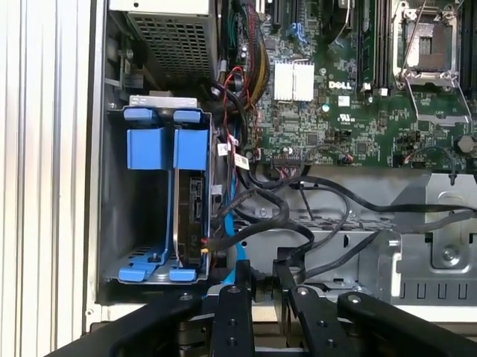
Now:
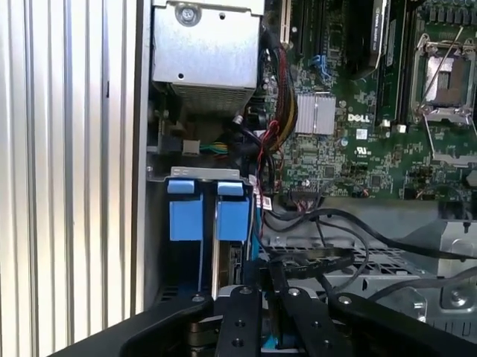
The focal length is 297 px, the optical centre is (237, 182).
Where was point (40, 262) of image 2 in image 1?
[26, 233]
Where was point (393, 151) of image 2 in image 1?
[378, 117]
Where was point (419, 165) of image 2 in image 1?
[406, 132]
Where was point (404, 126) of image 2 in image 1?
[386, 89]
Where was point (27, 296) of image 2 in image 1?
[12, 268]
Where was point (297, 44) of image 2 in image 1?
[273, 15]
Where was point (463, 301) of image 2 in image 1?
[457, 260]
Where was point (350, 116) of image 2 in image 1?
[331, 83]
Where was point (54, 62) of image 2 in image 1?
[46, 42]
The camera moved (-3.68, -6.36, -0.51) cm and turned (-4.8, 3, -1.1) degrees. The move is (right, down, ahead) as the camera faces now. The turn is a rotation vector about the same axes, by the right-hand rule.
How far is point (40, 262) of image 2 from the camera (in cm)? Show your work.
Same point in image 1: (26, 233)
Lens distortion: small
Without the rotation = (26, 233) rotated by (4.8, -3, 1.1) degrees = (3, 205)
Disparity in y = 205 − 262 = -57 px
Pixels from centre = 205 − 182 = 23 px
Depth = (focal length × move down − pixels from centre × move ahead) / disparity = (297 × (-6.36) − 23 × (-0.51)) / (-57) = (-1888.92 − (-11.73)) / (-57) = -1877.19 / (-57) = 32.9 cm
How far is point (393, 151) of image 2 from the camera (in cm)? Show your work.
Same point in image 1: (378, 117)
Lens distortion: small
Without the rotation = (378, 117) rotated by (4.8, -3, 1.1) degrees = (364, 95)
Disparity in y = 95 − 151 = -56 px
Pixels from centre = 95 − 182 = -87 px
Depth = (focal length × move down − pixels from centre × move ahead) / disparity = (297 × (-6.36) − (-87) × (-0.51)) / (-56) = (-1888.92 − 44.37) / (-56) = -1933.29 / (-56) = 34.5 cm
